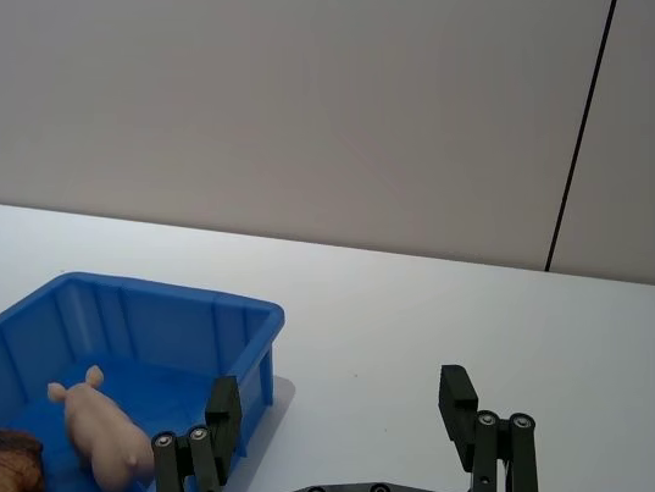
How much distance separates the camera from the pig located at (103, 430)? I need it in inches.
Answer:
Approximately 9.8 in.
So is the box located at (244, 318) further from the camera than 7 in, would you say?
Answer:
yes
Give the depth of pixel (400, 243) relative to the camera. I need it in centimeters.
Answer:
Somewhere near 55.1 cm.
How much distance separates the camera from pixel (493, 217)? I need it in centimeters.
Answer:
50.8 cm or so.
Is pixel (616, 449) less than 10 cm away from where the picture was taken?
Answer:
no
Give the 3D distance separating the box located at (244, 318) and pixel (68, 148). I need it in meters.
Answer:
Best guess: 0.426 m.
